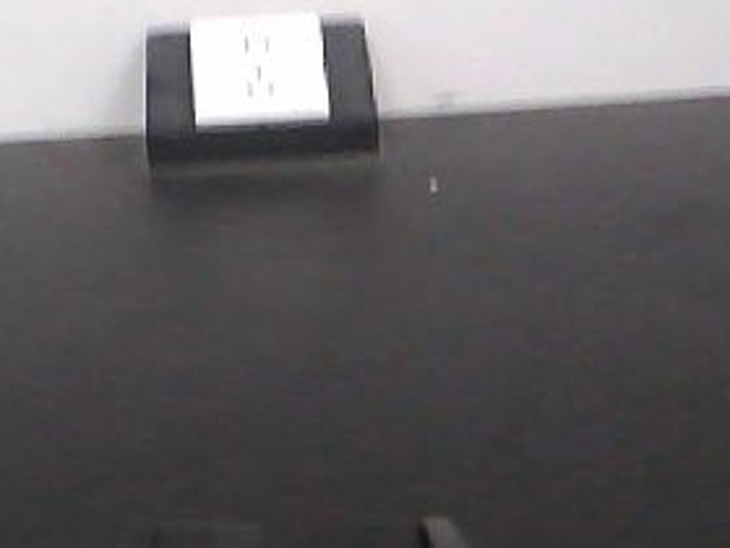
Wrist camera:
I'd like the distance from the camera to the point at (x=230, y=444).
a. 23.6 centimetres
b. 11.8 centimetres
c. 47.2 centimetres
c
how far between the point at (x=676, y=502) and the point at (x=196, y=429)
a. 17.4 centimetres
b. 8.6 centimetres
a
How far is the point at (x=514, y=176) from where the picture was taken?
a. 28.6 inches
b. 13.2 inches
a
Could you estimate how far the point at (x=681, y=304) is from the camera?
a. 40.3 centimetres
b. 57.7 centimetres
b
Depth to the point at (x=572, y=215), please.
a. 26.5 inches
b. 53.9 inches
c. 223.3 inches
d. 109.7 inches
a
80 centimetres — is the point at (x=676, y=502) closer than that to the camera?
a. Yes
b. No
a
